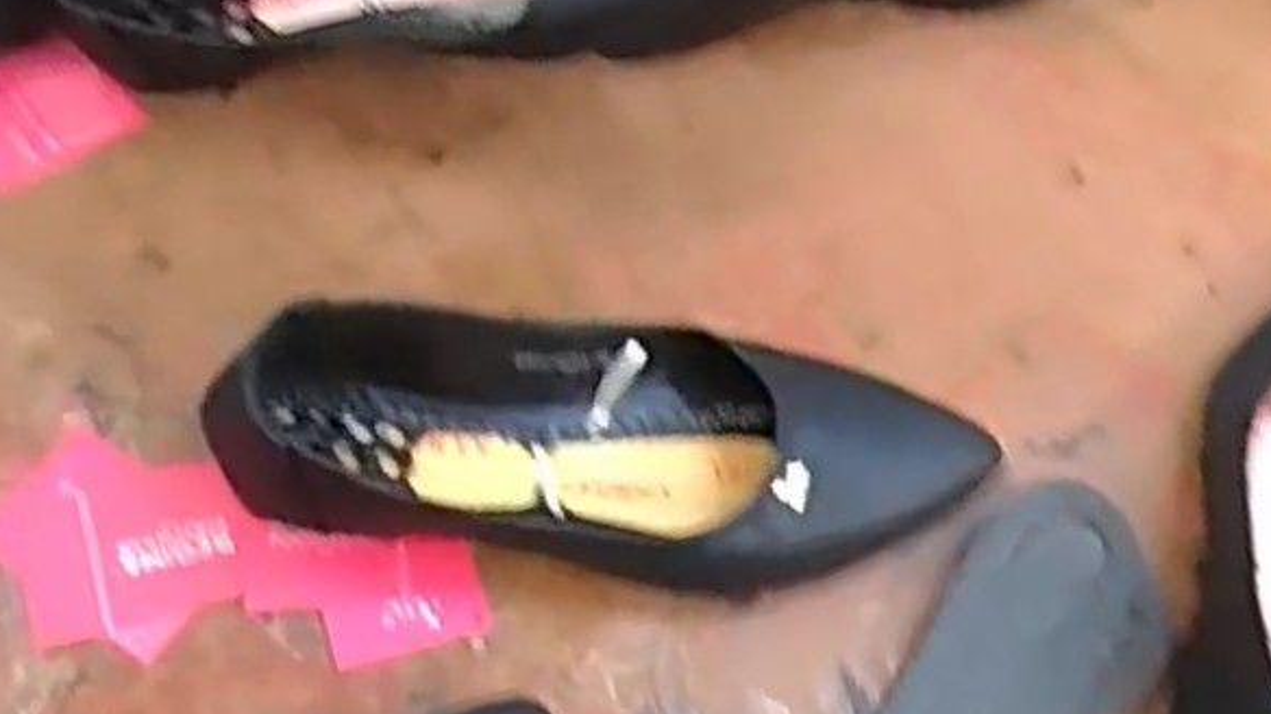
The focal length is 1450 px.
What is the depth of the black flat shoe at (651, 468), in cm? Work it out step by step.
Edge pixels: (214, 383), (963, 504)
Physical size parallel to the image plane ~ 26.0 cm
Size in the image = sqrt((963 - 214)**2 + (504 - 383)**2) = 759 px
Distance = focal length * physical size / size in the image = 1450 * 26.0 / 759 = 49.7 cm
